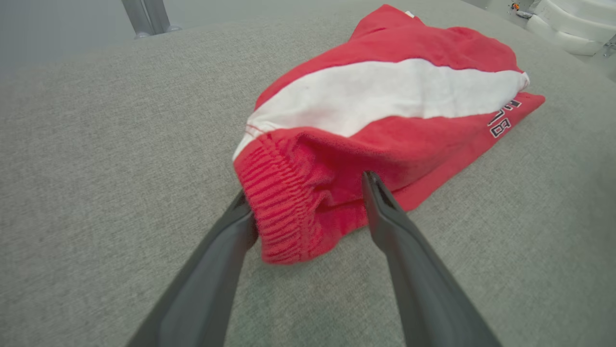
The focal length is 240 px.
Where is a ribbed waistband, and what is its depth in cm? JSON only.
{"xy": [279, 212], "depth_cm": 8.7}
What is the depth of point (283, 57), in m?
0.235
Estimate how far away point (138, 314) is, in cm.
10.1
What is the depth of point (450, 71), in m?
0.157
